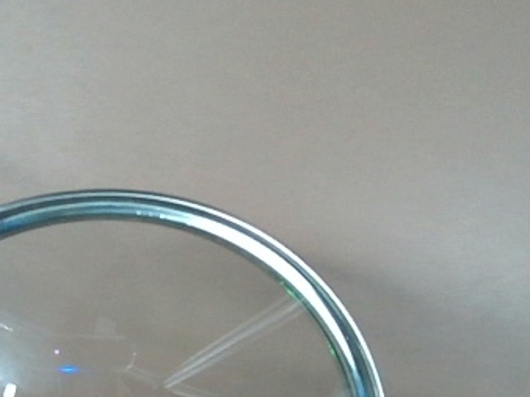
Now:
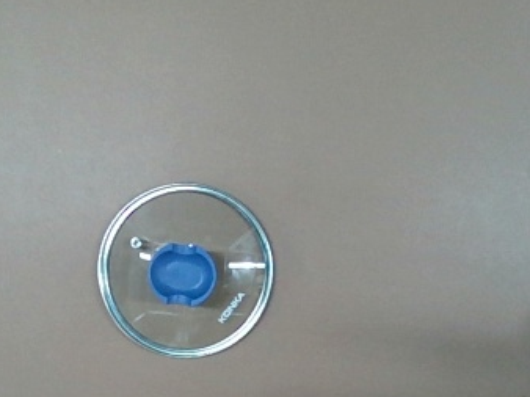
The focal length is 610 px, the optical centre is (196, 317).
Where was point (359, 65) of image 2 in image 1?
[344, 83]
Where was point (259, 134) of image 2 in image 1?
[152, 161]
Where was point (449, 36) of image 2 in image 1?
[497, 73]
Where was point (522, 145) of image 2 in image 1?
out of view
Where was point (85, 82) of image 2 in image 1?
out of view
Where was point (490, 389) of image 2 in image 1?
out of view
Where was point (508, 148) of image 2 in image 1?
out of view
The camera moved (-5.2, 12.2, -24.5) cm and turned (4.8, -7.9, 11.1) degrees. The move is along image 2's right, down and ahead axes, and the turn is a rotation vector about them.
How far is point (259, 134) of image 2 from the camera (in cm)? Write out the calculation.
Same point in image 1: (152, 161)
Lens distortion: small
Corrected for the turn = (152, 161) rotated by (-4.8, 7.9, -11.1) degrees = (212, 218)
Disparity in y = 218 - 134 = 84 px
Pixels from centre = 218 - 317 = -99 px
Depth = (focal length × move down - pixels from centre × move ahead) / disparity = (610 × 12.2 - (-99) × (-24.5)) / 84 = (7442 - 2425.5) / 84 = 5016.5 / 84 = 59.7 cm
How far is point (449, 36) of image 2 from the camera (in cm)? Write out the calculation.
Same point in image 1: (497, 73)
Lens distortion: small
Corrected for the turn = (497, 73) rotated by (-4.8, 7.9, -11.1) degrees = (544, 51)
Disparity in x = 544 - 449 = 95 px
Pixels from centre = 544 - 196 = 348 px
Depth = (focal length × move right - pixels from centre × move ahead) / disparity = (610 × (-5.2) - 348 × (-24.5)) / 95 = (-3172 - (-8526)) / 95 = 5354 / 95 = 56.4 cm
